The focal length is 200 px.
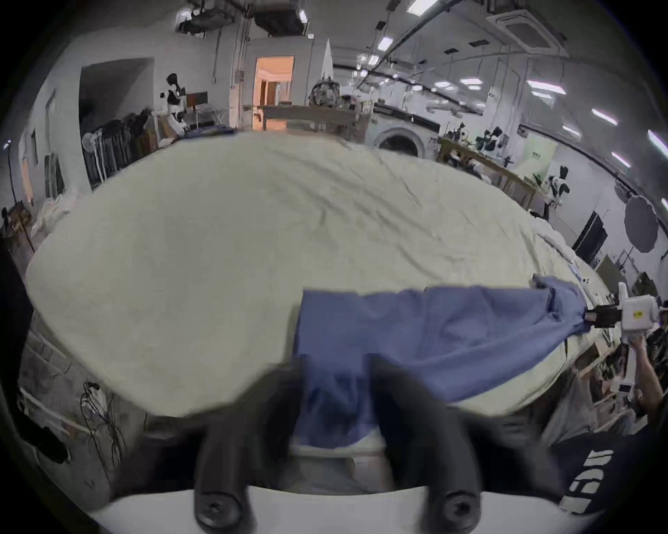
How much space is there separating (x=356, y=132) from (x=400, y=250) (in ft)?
5.211

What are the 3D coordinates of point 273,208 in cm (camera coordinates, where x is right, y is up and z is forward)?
(-9.5, 9.3, 29.8)

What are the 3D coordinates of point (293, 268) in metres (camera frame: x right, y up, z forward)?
(-0.045, -0.002, 0.221)

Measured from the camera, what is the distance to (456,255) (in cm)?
30.1

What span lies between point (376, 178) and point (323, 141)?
46.7cm

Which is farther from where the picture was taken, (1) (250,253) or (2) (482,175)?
(2) (482,175)

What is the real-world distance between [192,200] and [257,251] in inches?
7.72

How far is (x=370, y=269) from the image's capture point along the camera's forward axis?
0.782 ft

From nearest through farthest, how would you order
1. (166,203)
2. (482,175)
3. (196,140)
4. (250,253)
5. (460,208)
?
(250,253)
(166,203)
(460,208)
(196,140)
(482,175)

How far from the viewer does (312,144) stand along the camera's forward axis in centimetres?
69.3

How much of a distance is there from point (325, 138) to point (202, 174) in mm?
710

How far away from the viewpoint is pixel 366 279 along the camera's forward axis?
22.6 cm

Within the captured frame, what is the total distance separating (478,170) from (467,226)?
15.240 feet

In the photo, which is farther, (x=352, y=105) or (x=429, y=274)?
(x=352, y=105)

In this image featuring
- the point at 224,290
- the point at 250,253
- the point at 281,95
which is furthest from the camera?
the point at 281,95

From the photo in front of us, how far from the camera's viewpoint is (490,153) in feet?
9.717

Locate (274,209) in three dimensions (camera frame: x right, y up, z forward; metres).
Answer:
(-0.093, 0.089, 0.295)

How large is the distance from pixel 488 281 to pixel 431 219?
0.565 ft

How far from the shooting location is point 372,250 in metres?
0.263

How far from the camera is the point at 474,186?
0.783 metres

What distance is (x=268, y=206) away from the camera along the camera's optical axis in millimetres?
298

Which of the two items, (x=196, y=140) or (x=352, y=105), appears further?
(x=352, y=105)

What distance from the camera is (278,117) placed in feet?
4.274
